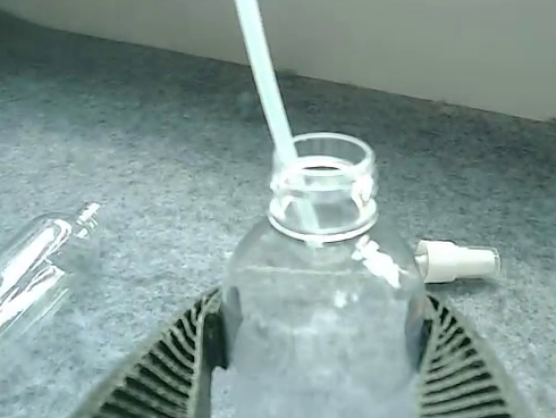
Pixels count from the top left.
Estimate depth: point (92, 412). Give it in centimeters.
~8.5 centimeters.
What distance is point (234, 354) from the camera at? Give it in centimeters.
~11.2 centimeters.
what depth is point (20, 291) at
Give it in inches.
~11.4 inches.
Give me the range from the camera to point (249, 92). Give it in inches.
~18.9 inches.
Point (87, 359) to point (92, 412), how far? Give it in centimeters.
~18.0 centimeters.
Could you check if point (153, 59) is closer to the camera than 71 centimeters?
Yep.
